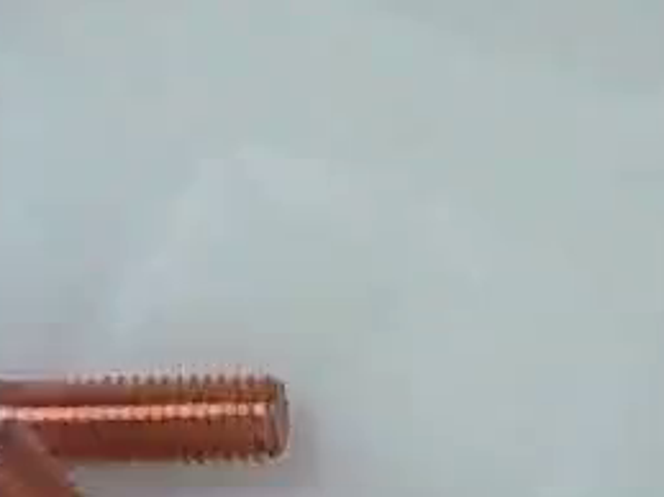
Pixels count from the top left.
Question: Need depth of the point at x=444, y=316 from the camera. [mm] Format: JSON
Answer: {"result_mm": 271}

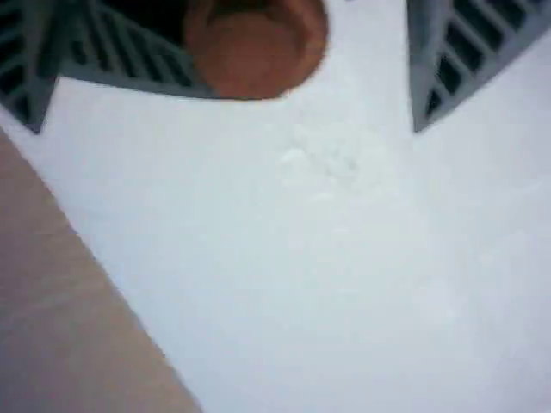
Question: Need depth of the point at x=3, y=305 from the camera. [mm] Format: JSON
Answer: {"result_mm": 214}

